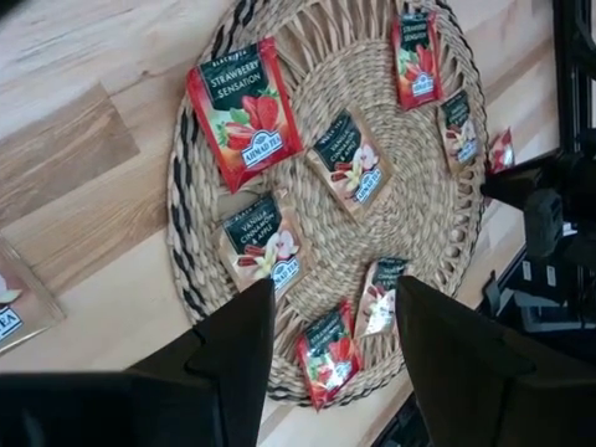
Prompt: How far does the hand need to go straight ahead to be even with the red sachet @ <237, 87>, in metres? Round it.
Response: 0.15 m ahead.

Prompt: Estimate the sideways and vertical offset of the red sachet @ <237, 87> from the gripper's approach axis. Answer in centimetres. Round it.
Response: To line the gripper up with the red sachet @ <237, 87> in its own frame, it should move 5 cm left and 5 cm up.

